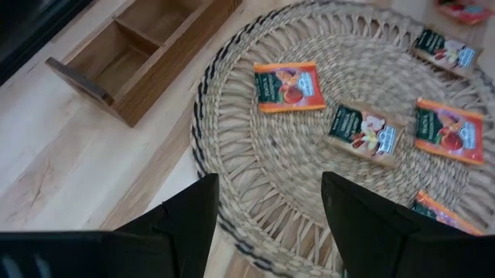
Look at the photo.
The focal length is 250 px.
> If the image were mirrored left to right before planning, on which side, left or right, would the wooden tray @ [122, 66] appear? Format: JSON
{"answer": "right"}
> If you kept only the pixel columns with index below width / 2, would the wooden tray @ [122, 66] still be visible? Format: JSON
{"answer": "yes"}
